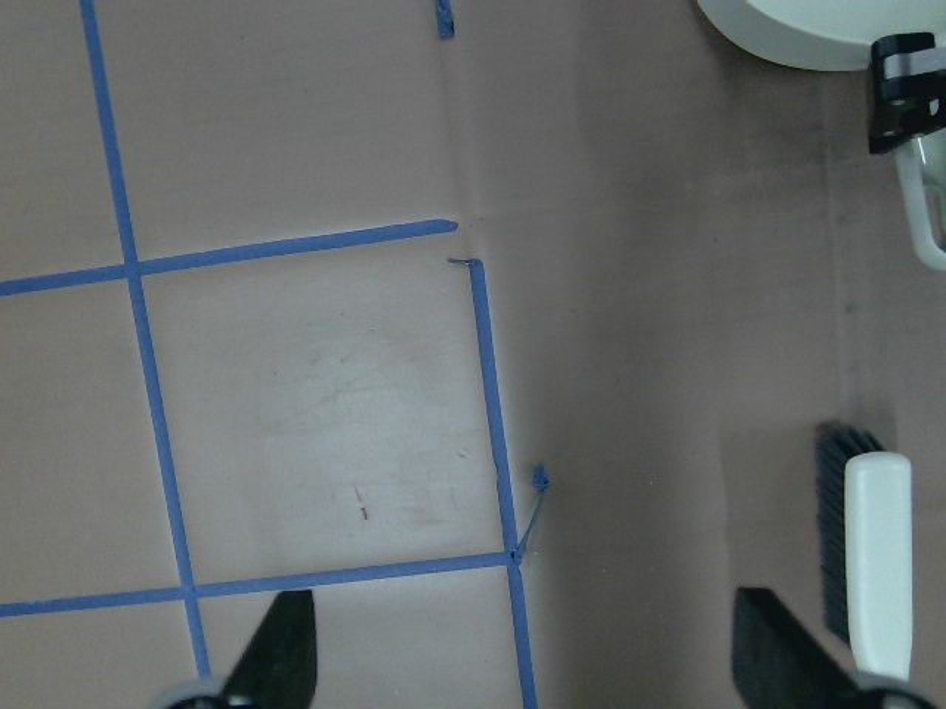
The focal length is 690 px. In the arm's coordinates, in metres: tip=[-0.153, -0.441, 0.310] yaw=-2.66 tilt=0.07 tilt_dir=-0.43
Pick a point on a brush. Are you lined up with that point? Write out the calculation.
Brush: at (880, 547)
Spot straight below the gripper: (518, 412)
Error right in the image ≈ 0.220 m
Error up in the image ≈ -0.080 m
Image right, in the arm's axes = (cos(yaw), sin(yaw)) = (cos(-2.66), sin(-2.66)) = (-0.886, -0.463)
Image up, in the arm's axes = (-sin(yaw), cos(yaw)) = (0.463, -0.886)
Move = error right × image right + error up × image up = 0.220 × (-0.886, -0.463) + (-0.080) × (0.463, -0.886) = (-0.232, -0.031) m
New position = tip + move = (-0.153, -0.441) + (-0.232, -0.031) = (-0.385, -0.472) m
Distance to move = √((-0.232)² + (-0.031)²) = 0.234 m
Lined up (within 0.02 m)? 0.234 ≥ 0.02, so no
